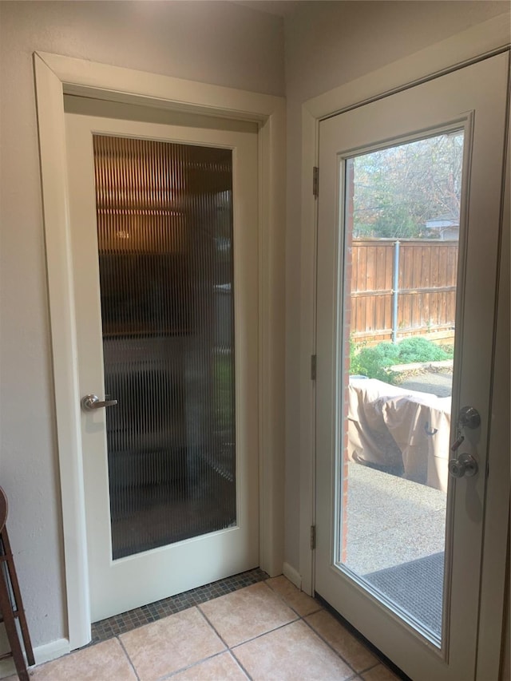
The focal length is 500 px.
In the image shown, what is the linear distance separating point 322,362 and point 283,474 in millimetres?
659

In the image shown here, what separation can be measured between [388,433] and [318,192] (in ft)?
3.26

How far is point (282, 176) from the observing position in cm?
222

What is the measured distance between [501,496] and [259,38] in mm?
1961

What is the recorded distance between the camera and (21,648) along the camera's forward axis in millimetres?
1777

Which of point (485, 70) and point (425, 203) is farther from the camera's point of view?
point (425, 203)

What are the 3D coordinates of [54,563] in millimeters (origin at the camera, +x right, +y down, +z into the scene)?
(-775, 860, 1934)

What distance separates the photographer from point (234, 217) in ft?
7.30

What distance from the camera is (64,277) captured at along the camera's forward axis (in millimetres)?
1828

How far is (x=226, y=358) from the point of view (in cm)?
231

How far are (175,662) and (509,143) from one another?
83.1 inches

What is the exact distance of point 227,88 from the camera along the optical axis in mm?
2051

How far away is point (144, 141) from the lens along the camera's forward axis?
2.02 m

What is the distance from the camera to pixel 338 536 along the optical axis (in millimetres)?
2145

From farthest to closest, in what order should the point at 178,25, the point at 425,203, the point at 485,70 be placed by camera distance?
1. the point at 178,25
2. the point at 425,203
3. the point at 485,70

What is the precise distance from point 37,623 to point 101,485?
0.54 metres

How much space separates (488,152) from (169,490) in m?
1.81

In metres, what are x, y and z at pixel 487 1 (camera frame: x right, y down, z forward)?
(0.63, -0.92, 1.36)

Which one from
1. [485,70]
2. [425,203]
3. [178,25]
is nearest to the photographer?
[485,70]

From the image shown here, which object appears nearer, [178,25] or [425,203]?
[425,203]

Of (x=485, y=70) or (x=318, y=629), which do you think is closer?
(x=485, y=70)

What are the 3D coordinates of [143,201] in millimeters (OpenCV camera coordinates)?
(-455, -564, 2033)

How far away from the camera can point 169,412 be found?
2207 mm
